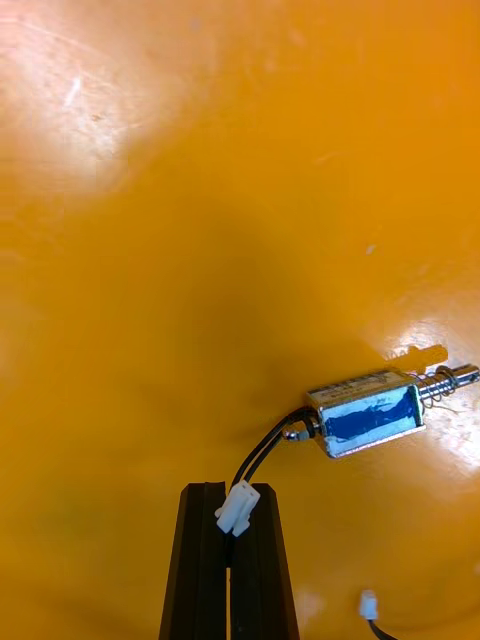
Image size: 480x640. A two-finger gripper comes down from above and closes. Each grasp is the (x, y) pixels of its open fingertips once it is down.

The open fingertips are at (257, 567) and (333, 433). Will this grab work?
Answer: No

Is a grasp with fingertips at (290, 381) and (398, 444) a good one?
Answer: Yes

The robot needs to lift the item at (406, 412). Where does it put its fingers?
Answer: [[334, 347], [351, 457]]

